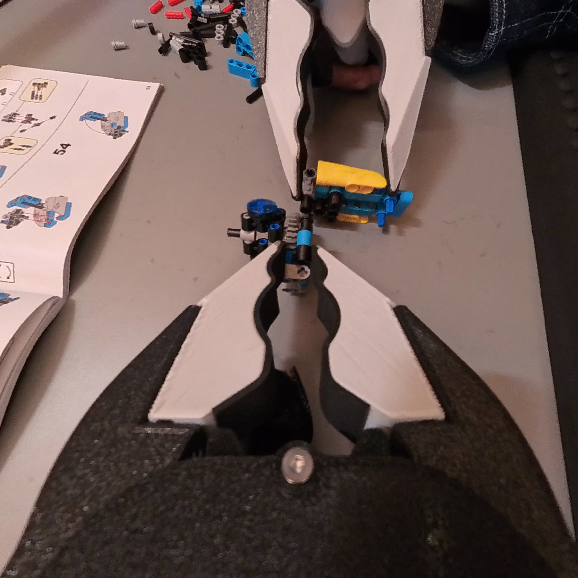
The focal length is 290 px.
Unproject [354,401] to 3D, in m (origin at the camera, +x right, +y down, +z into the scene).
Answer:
(0.015, 0.026, 0.068)

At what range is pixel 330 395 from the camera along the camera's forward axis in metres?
0.08

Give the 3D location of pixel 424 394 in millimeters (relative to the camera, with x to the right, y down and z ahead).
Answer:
(32, 24, 68)

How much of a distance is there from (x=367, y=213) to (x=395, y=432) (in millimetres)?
140

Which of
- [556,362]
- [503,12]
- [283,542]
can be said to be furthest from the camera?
[503,12]

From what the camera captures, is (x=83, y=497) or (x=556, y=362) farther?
(x=556, y=362)

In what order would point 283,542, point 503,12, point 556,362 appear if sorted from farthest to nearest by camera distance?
point 503,12 → point 556,362 → point 283,542

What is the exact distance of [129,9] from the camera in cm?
27.0

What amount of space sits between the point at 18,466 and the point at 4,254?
10.7cm

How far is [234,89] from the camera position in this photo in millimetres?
236

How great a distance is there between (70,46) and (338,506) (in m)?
0.37

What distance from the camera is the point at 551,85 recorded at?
21.8 cm

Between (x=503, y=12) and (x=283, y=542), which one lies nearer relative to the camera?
(x=283, y=542)

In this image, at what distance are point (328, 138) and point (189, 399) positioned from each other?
0.21 meters

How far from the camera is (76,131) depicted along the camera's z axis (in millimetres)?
211

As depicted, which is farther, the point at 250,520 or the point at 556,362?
the point at 556,362

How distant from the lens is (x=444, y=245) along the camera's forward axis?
186 mm

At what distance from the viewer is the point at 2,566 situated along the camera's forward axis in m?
0.13

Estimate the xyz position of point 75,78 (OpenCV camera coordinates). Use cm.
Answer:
(-16.9, -16.8, 23.3)

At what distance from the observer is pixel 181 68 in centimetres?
24.3

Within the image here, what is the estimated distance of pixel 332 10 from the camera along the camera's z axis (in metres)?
0.16

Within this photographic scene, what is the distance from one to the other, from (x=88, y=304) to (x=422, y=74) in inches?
8.41

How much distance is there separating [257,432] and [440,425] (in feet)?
0.35
